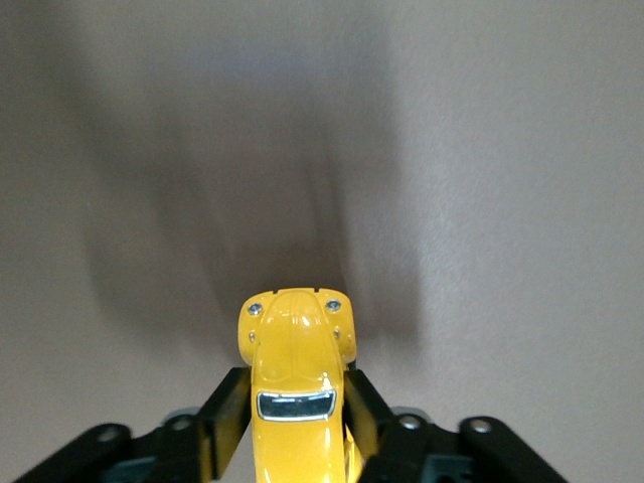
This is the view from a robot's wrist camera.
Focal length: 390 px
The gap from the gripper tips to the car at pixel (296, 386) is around 0.034 m.
